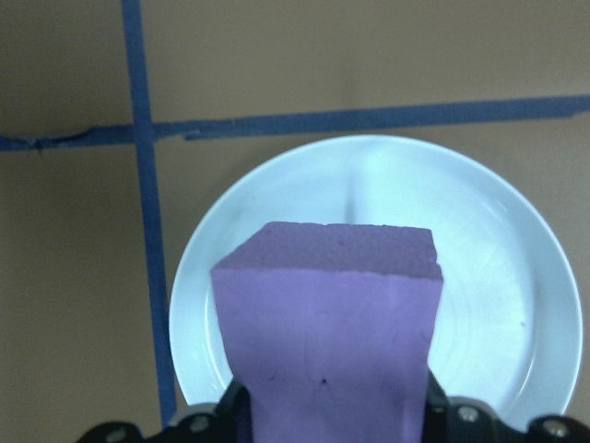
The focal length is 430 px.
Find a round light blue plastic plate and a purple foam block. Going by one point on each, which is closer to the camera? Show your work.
Round light blue plastic plate: pixel (499, 277), depth ≈ 19.9 cm
Purple foam block: pixel (332, 323), depth ≈ 11.5 cm
Comparison: 11.5 < 19.9
Answer: purple foam block
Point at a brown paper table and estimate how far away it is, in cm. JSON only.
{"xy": [74, 277], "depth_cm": 23.4}
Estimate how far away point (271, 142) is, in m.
0.211
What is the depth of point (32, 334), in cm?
24.2
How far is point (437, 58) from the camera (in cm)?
19.7
